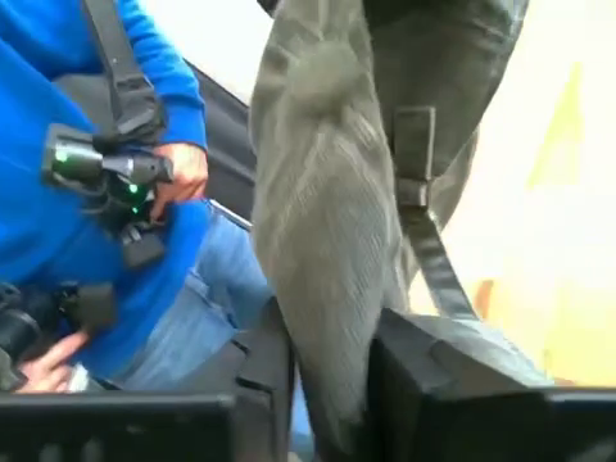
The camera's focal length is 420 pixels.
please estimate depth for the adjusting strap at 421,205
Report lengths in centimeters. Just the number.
17.2
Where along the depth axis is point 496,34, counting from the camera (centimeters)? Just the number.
14.7
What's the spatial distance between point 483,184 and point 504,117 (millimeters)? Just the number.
67
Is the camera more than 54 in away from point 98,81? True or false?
False.
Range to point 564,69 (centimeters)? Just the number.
33.8
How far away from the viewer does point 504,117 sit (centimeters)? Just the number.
36.0
